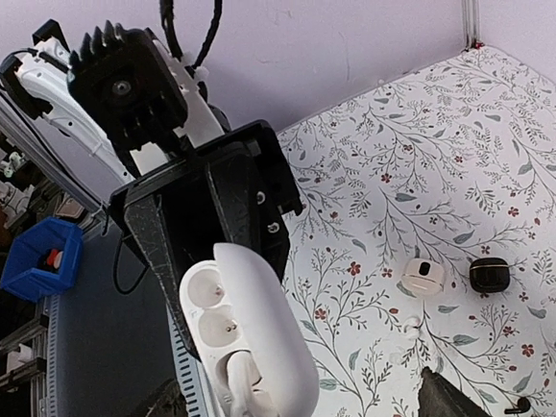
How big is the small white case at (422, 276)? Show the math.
Actual size ~ 4.9 cm
Edges: (422, 258), (422, 297)
Size in the image = 297 - 258 = 39 px
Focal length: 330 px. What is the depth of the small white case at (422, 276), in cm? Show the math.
Distance from the camera = focal length * actual size / size in the image = 330 * 4.9 / 39 = 41.5 cm
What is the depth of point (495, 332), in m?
0.33
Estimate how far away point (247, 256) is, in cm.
10.5
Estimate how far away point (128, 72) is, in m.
0.10
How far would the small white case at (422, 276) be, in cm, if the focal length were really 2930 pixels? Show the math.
Distance from the camera = focal length * actual size / size in the image = 2930 * 4.9 / 39 = 368.1 cm
